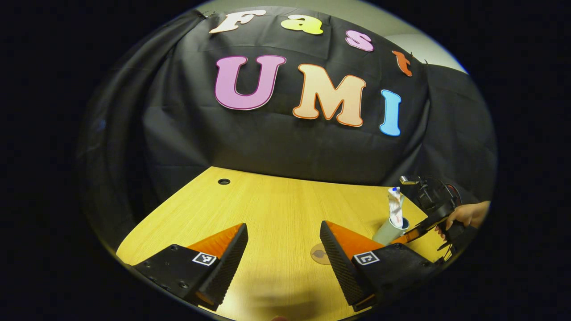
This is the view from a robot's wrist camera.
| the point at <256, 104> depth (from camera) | 56.4 centimeters |
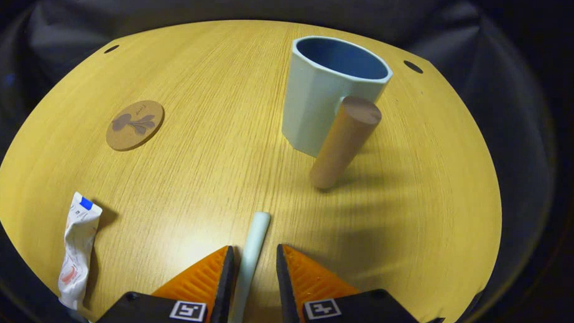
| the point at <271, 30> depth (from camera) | 37.2 centimeters |
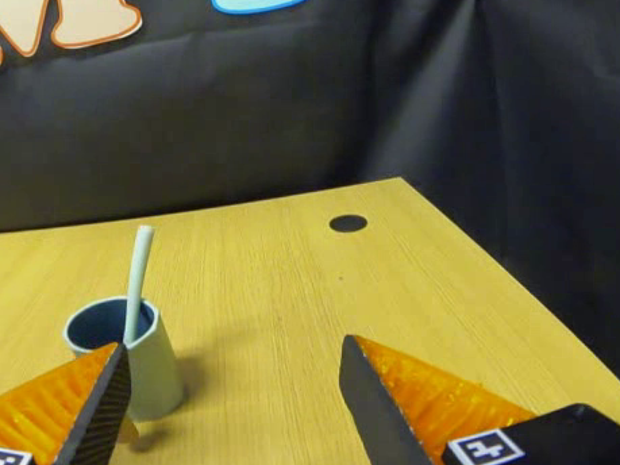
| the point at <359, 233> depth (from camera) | 61.0 centimeters |
